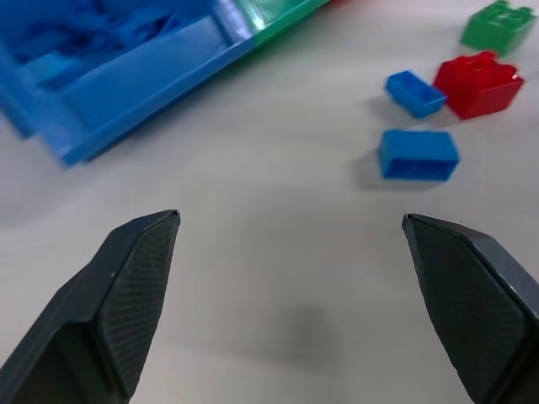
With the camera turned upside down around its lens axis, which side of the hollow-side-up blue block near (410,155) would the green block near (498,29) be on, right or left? Left.
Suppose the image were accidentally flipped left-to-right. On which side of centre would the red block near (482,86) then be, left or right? Left.
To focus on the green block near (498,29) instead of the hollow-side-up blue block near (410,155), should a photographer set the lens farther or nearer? Farther.
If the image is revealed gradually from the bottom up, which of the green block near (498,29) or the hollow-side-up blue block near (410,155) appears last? The green block.
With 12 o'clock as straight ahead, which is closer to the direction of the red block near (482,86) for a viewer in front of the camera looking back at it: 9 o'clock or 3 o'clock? 9 o'clock.
